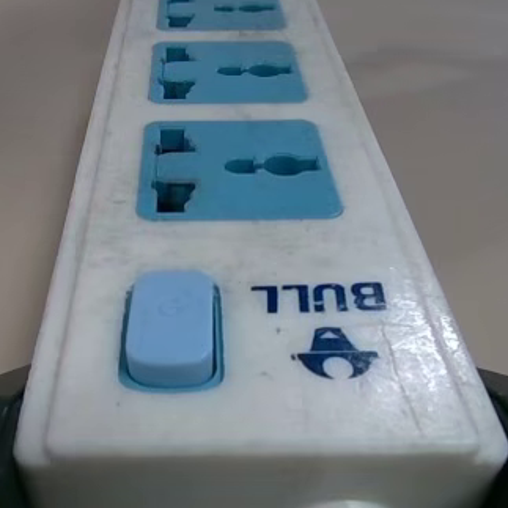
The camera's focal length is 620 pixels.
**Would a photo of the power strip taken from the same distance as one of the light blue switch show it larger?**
yes

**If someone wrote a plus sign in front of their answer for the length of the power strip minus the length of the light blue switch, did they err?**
no

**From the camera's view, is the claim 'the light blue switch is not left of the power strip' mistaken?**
yes

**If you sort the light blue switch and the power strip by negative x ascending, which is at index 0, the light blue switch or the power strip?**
the power strip

